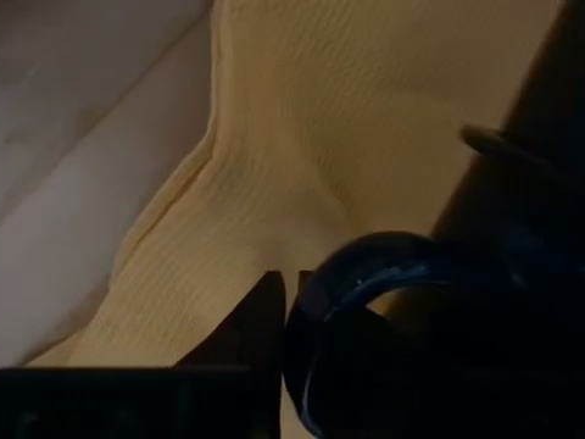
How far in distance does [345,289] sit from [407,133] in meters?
0.131

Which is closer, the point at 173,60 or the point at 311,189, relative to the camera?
the point at 173,60

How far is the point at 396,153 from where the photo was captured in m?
0.194

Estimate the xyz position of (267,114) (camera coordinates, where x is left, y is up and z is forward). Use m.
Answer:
(0.010, 0.041, 0.155)

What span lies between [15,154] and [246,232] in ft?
0.328

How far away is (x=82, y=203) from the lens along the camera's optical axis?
0.166 m

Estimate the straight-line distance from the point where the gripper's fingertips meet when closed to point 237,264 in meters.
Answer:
0.061

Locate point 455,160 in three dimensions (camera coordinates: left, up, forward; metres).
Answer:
(-0.079, 0.029, 0.200)

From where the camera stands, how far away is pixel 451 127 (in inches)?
7.71

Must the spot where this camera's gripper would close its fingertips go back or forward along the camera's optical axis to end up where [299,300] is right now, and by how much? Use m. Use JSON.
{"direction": "back", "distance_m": 0.021}

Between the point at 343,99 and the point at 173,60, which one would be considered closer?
the point at 173,60

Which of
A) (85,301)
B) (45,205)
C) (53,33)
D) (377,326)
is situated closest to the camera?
(377,326)

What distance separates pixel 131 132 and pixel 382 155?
0.375 ft

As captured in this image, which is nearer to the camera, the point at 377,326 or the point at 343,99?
the point at 377,326

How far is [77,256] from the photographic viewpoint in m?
0.175

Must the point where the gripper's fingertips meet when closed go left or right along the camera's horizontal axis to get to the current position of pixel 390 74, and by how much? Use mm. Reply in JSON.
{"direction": "right", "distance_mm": 42}

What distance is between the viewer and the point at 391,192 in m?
0.198

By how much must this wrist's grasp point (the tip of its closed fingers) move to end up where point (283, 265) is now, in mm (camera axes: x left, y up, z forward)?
(5, 0, 63)

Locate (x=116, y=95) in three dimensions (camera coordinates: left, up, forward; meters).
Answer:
(0.071, 0.050, 0.153)

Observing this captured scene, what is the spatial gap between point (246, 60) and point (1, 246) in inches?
5.29

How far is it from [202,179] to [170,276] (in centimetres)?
4.4

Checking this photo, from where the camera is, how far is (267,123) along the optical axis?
156 mm

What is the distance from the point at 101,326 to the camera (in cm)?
16.6

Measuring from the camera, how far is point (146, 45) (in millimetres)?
148

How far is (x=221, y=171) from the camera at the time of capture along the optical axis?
0.149m

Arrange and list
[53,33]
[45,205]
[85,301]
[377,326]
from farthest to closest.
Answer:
[85,301], [45,205], [53,33], [377,326]
